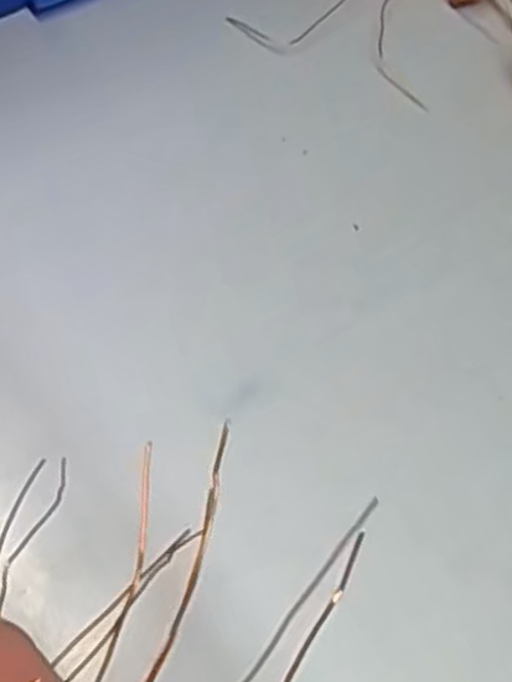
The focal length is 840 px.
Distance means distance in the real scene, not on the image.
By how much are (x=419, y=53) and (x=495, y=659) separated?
20.6cm

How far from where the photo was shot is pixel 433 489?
240 millimetres

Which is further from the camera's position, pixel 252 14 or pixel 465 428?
pixel 252 14

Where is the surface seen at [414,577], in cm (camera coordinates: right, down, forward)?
(4.1, 6.1, 22.7)

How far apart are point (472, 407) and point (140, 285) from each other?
0.105 meters

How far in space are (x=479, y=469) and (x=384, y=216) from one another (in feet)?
0.280

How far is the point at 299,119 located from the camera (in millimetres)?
288

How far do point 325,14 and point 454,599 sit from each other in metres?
0.206

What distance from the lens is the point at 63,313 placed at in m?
0.250

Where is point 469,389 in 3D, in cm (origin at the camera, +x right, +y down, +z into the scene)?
(6.3, 1.4, 25.5)

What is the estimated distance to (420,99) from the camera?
301 mm

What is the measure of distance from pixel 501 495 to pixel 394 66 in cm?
15.7

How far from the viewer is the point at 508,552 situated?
23.6 centimetres

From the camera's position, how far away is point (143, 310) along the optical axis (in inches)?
9.94

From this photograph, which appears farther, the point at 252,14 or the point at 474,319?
the point at 252,14

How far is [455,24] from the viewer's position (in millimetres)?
320

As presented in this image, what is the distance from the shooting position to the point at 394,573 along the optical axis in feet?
0.740

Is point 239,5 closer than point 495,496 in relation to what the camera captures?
No

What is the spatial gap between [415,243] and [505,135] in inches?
2.38

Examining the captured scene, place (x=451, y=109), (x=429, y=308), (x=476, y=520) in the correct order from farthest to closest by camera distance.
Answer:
(x=451, y=109) → (x=429, y=308) → (x=476, y=520)

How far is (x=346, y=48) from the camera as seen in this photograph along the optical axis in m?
0.303

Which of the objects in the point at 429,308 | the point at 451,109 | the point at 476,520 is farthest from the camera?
the point at 451,109

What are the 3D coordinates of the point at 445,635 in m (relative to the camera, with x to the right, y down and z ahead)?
(0.048, 0.075, 0.223)
